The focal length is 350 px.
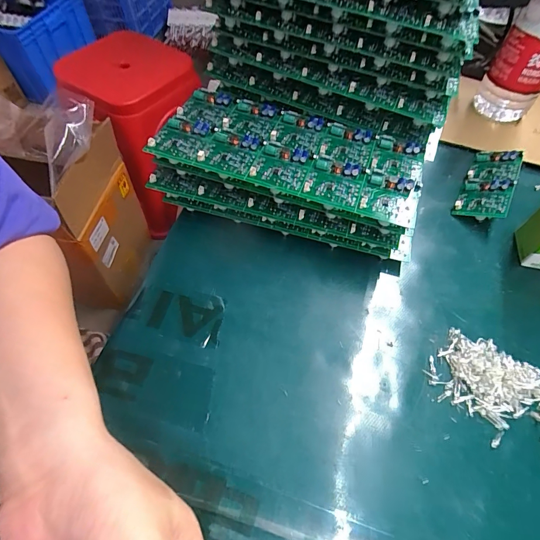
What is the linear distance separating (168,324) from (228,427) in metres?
0.089

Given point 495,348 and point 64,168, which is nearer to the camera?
point 495,348

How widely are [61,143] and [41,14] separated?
1.044 meters

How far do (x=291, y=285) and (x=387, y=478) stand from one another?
15.5 centimetres

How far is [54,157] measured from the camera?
2.332 ft

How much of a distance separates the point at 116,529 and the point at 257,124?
1.005 feet

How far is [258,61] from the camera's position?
331mm

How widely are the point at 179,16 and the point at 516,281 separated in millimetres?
2085

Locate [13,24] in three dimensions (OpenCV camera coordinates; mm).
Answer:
(-922, -879, 1264)

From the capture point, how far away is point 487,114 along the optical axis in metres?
0.427

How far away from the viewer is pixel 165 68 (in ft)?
3.651

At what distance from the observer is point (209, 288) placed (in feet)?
0.959

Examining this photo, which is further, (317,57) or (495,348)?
(317,57)

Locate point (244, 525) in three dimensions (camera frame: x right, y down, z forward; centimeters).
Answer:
(-1.5, 15.5, 21.1)

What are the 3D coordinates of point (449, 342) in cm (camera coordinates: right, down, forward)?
(14.2, 5.8, 27.6)

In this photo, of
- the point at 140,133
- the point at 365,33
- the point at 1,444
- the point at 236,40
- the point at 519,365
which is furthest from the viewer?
the point at 140,133

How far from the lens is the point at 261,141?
1.008 feet

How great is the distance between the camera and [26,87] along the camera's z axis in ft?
4.295

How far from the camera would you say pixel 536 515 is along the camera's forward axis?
22.1 cm

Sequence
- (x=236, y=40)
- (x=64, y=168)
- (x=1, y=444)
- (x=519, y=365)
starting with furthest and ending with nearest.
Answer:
(x=64, y=168)
(x=236, y=40)
(x=519, y=365)
(x=1, y=444)

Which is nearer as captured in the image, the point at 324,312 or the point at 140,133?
the point at 324,312

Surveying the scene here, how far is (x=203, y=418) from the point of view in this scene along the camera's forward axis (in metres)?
0.240

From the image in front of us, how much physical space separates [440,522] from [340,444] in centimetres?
7.4
